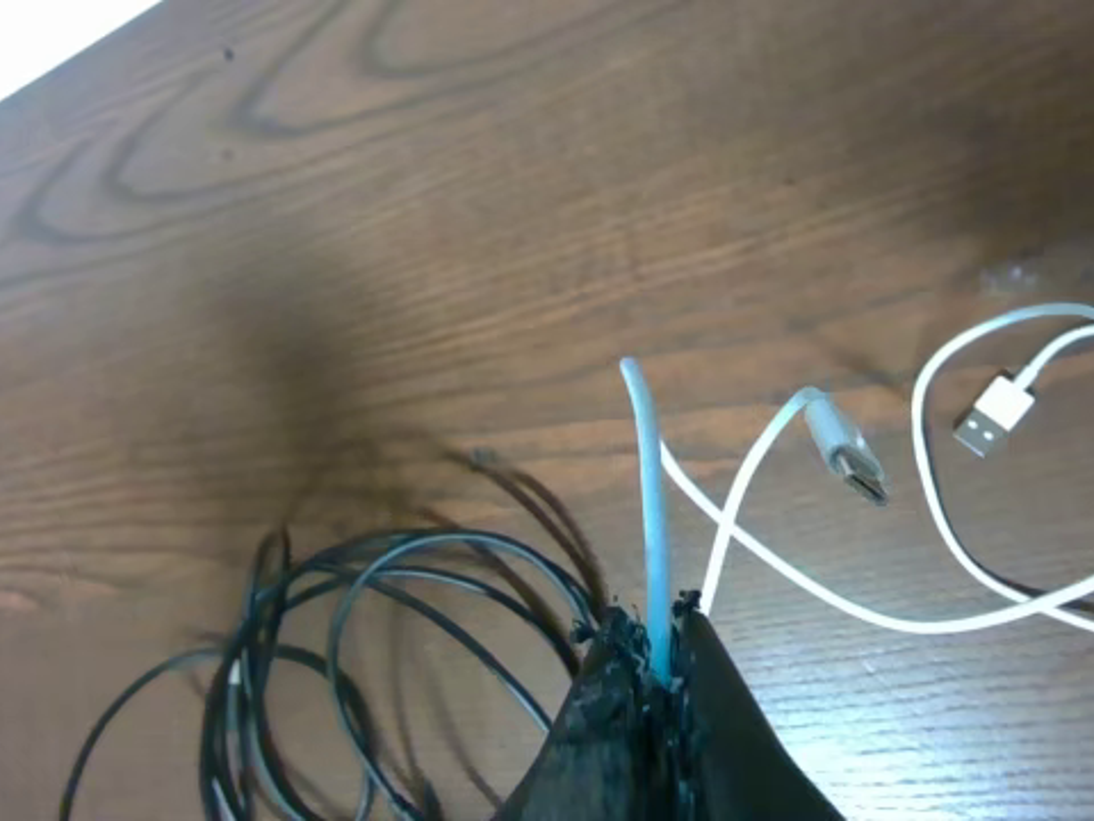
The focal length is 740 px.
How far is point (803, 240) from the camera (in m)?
0.284
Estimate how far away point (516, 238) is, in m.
0.335
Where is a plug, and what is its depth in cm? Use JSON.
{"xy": [999, 409], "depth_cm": 25.3}
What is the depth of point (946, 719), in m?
0.252
